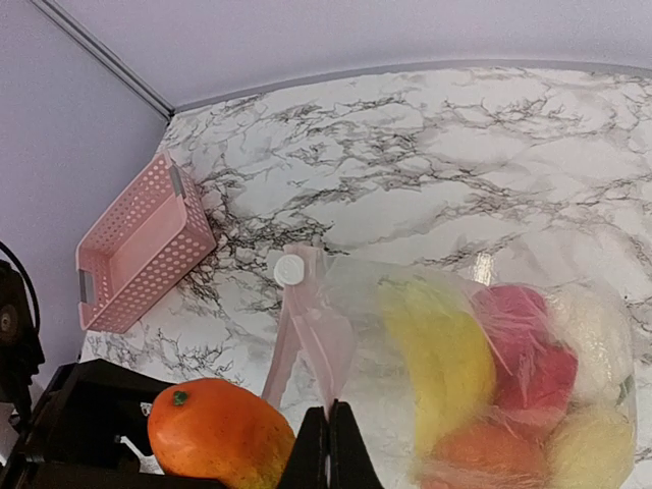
The photo places the surface at x=116, y=334 at a depth of 573 millimetres.
Depth-wise, of the surface at x=50, y=471 and the surface at x=191, y=280, the nearer is the surface at x=50, y=471.
A straight line from the surface at x=480, y=240 to the surface at x=126, y=237 would be 645 millimetres long.
The estimated depth of the surface at x=164, y=85 from the camera is 751 millimetres.
Comparing the surface at x=126, y=237 with the surface at x=498, y=143, the object at greater depth is the surface at x=126, y=237.
The range from the camera to the surface at x=480, y=240 is 361 millimetres.
In the real scene, the surface at x=498, y=143 and the surface at x=50, y=471 are separated by 501 millimetres, point to point.
